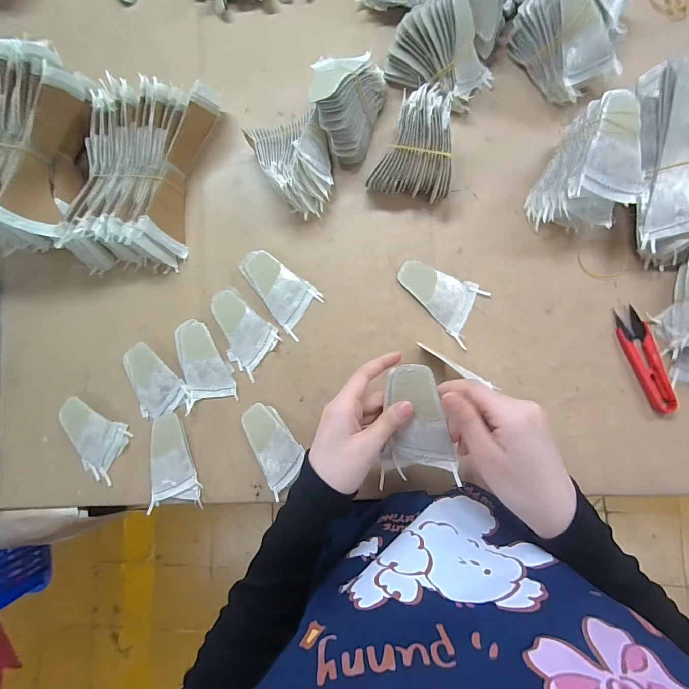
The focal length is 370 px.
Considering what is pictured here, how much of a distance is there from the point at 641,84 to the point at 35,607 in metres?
1.836

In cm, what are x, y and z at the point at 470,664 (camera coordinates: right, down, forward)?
(6.8, 17.4, 20.0)

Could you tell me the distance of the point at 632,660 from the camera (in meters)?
0.196

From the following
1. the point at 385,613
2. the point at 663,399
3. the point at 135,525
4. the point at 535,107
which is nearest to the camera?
the point at 385,613

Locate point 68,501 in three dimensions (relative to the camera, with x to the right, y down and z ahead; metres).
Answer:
(-0.341, 0.193, 0.454)

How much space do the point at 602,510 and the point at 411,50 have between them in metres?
1.175

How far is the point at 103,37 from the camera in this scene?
1.673ft

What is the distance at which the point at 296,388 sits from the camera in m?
0.435

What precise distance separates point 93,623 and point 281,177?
146.1 centimetres

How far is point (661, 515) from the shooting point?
1.010m

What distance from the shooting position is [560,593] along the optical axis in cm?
23.7

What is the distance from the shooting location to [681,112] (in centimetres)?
35.7

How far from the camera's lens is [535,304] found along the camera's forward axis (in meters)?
0.418

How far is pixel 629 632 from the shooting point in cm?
21.2

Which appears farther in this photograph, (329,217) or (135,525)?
(135,525)

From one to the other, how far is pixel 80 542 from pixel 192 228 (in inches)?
46.46

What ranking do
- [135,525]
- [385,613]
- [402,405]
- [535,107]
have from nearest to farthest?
[385,613]
[402,405]
[535,107]
[135,525]

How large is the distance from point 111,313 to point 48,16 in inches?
17.39

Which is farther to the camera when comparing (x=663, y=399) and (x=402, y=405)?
(x=663, y=399)

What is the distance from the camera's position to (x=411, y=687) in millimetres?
191

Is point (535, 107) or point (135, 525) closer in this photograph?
point (535, 107)

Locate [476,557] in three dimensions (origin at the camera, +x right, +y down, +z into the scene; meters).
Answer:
(0.100, 0.161, 0.278)

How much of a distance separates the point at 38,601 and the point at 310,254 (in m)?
1.472
